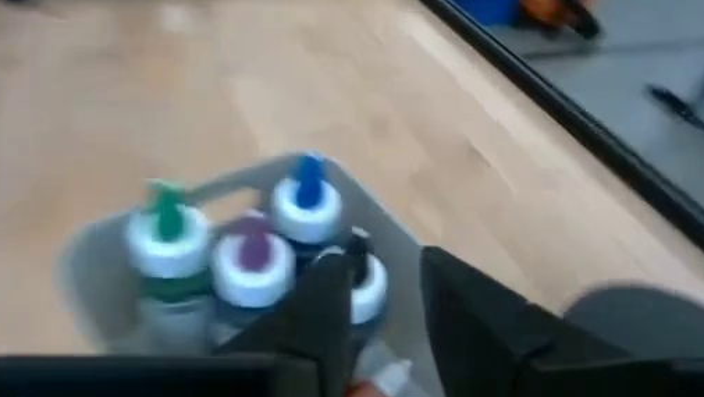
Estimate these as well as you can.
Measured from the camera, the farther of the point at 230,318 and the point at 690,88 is the point at 690,88.
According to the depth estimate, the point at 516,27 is 263 centimeters from the camera.
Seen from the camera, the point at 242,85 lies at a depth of 42 centimeters.
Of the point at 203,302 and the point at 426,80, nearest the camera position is the point at 203,302.
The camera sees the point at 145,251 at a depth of 17 centimeters.
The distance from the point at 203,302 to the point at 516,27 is 285 centimeters.
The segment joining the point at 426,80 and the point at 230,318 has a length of 37 centimeters.
